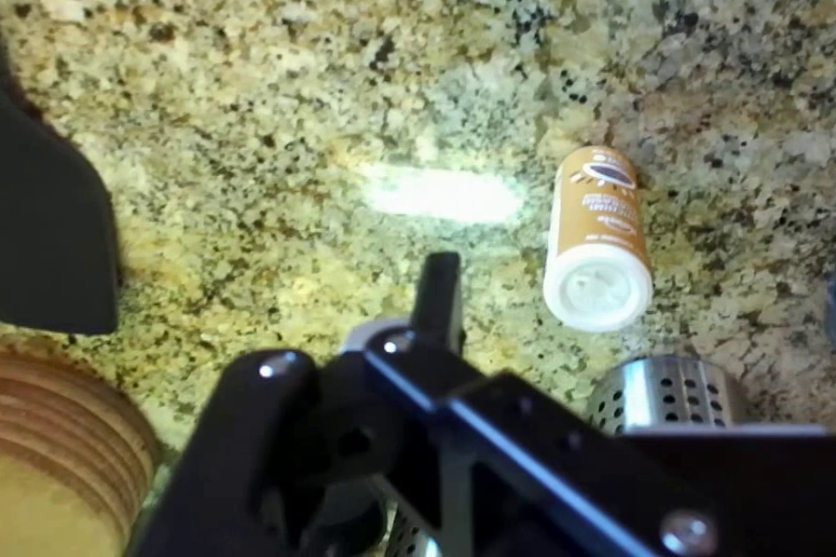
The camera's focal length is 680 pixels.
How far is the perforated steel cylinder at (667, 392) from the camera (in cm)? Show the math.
True size ≈ 10.1 cm
Edge pixels: (592, 398), (736, 388)
Size in the image = √((736 − 592)² + (398 − 388)²) = 144 px
Distance = focal length × true size / size in the image = 680 × 10.1 / 144 = 47.7 cm
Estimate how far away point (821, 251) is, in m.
0.430
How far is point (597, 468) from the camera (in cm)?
7.9
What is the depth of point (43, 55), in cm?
40.4
